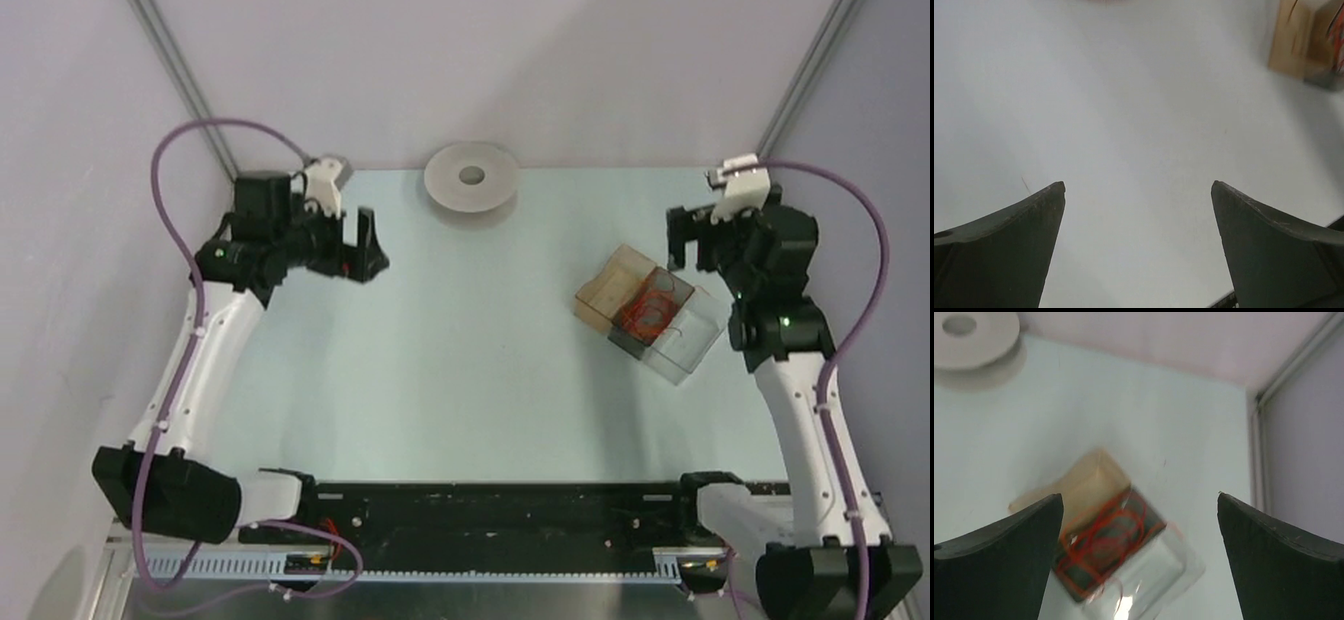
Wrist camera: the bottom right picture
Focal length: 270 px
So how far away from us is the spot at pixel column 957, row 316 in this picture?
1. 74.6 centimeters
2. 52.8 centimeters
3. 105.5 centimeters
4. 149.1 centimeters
2. 52.8 centimeters

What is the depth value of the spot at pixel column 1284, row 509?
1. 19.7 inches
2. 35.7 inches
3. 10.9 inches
1. 19.7 inches

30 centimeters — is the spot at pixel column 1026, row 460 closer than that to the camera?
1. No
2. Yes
1. No

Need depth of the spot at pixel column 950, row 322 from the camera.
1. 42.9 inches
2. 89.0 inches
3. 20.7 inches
3. 20.7 inches

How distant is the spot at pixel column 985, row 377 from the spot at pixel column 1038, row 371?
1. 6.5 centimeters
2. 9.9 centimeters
2. 9.9 centimeters

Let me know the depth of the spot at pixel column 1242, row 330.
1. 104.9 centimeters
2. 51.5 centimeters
2. 51.5 centimeters

